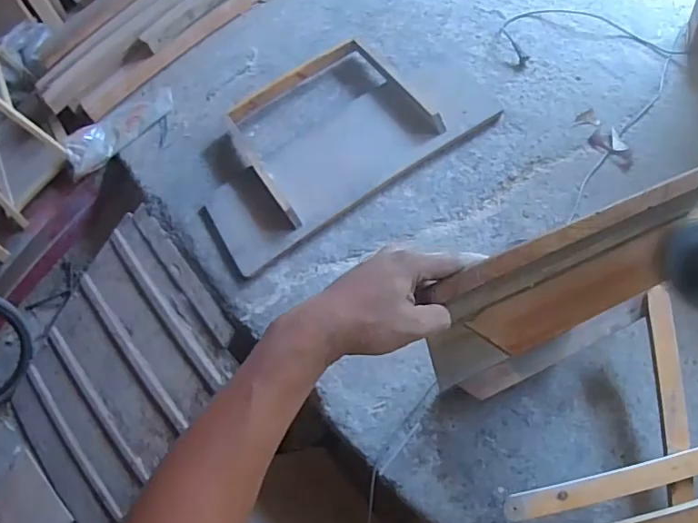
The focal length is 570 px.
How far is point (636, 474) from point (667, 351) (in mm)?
254

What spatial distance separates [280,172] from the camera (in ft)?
4.784

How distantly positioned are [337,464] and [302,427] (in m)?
0.132

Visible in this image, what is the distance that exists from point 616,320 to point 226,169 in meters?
1.062

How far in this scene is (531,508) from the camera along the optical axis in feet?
3.004

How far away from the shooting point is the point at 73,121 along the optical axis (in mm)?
1809

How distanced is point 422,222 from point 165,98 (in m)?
1.013

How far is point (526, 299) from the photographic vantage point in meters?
0.473

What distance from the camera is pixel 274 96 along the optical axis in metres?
1.627

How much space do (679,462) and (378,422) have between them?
61.5cm

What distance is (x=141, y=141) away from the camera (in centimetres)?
172.1

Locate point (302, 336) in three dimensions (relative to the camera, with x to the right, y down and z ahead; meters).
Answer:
(-0.030, 0.047, 0.360)

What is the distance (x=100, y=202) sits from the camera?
194.2cm

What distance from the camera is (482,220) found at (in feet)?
4.257

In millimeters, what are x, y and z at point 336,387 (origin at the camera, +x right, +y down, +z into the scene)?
(-31, 271, 1214)

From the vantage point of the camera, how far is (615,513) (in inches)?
38.01

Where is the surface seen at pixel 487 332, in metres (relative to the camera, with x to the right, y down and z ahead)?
(0.121, 0.062, 0.482)
